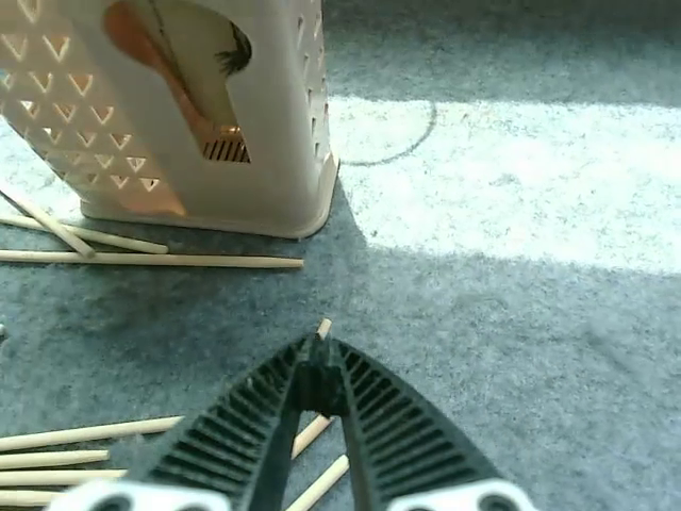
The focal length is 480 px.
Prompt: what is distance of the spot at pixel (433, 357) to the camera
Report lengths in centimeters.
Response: approx. 22 centimeters

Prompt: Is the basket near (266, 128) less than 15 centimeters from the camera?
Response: no

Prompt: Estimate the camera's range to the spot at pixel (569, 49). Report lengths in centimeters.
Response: approx. 33 centimeters

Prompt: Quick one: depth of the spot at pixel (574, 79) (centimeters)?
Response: approx. 32 centimeters

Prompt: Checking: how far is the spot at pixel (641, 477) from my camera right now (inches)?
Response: approx. 8 inches

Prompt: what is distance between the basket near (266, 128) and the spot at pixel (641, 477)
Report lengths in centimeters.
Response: approx. 21 centimeters

